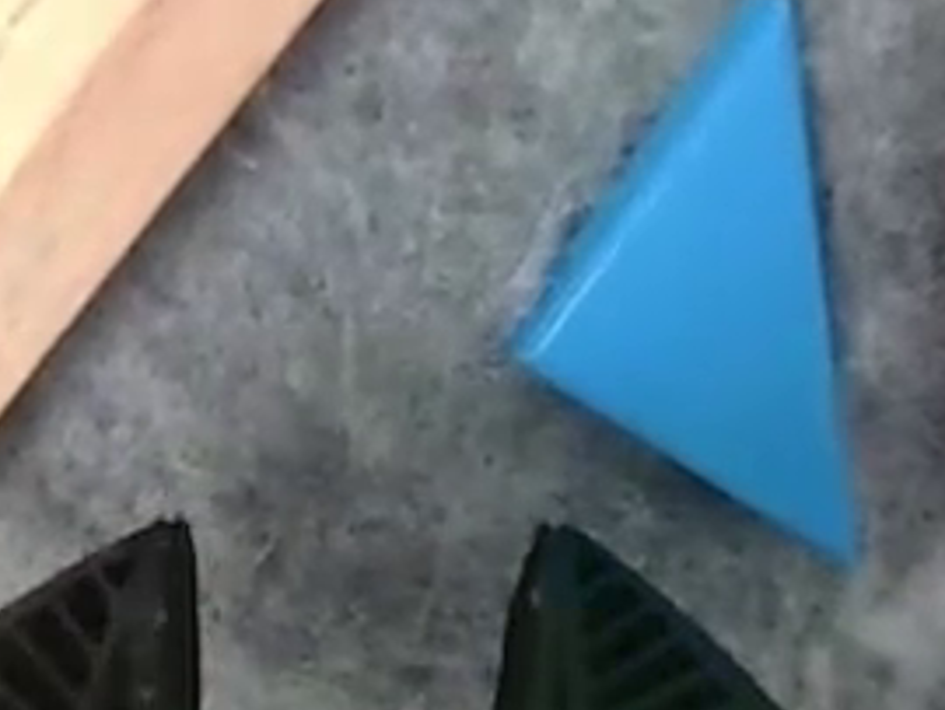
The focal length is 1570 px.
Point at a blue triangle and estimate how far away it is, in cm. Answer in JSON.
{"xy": [680, 320], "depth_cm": 12.3}
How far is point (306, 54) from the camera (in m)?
0.124
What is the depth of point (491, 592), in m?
0.136
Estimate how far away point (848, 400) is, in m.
0.132
